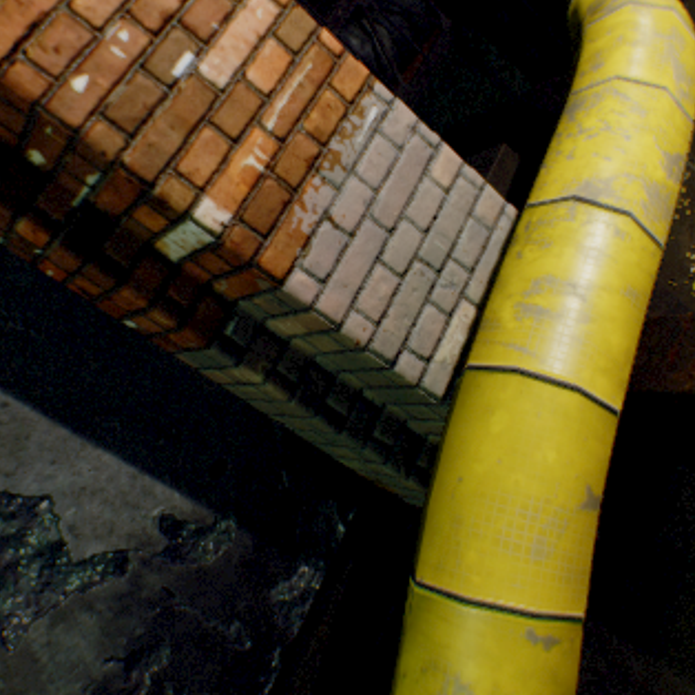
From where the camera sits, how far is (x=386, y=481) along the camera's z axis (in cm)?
242

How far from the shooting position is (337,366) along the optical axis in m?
2.09

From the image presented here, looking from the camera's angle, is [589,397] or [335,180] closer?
[589,397]

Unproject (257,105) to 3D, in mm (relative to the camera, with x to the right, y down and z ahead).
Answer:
(-218, -604, 1716)

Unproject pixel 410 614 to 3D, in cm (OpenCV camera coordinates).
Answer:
(15, 60, 166)

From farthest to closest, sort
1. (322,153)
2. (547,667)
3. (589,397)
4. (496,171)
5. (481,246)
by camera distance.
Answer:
(496,171), (481,246), (322,153), (589,397), (547,667)

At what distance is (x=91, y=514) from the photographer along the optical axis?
2162mm

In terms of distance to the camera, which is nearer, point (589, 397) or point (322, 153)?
point (589, 397)

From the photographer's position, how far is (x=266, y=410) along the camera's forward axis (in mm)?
2315

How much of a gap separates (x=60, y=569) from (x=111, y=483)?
263mm

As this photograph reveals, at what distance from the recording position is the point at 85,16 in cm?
152

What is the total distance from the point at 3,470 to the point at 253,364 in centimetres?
75

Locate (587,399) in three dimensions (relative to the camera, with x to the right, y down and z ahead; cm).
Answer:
(56, 11, 163)

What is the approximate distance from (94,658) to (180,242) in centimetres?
125

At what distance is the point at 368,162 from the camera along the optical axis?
187 cm

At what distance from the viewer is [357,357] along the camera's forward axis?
1.93 metres

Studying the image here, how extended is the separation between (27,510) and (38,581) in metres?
0.20

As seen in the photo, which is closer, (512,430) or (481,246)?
(512,430)

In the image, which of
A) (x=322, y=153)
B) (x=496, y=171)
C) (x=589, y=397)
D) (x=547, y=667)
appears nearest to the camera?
(x=547, y=667)

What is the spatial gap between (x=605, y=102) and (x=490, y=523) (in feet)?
4.07

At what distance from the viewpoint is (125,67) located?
5.13ft

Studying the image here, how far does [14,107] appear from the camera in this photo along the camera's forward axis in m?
1.53

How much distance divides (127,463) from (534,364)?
1275 millimetres
